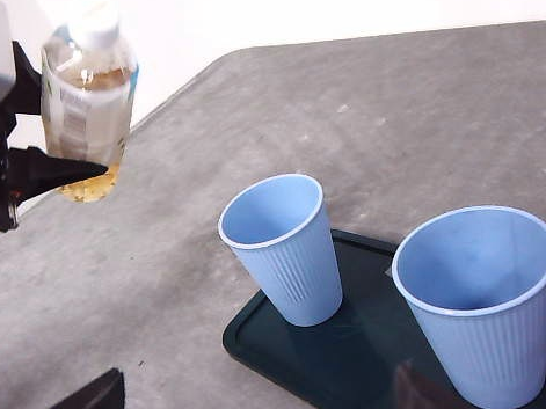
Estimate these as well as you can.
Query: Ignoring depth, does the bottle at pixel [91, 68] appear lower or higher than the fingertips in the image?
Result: higher
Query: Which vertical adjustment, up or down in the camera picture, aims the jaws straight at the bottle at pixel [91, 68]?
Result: up
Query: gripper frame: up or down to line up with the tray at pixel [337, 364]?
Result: down
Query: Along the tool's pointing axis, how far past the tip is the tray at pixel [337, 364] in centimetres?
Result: 22.3
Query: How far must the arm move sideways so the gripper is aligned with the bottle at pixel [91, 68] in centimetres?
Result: 10.8 to the left
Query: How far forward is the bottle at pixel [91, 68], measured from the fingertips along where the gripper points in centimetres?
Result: 25.6
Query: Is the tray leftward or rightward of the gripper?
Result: right
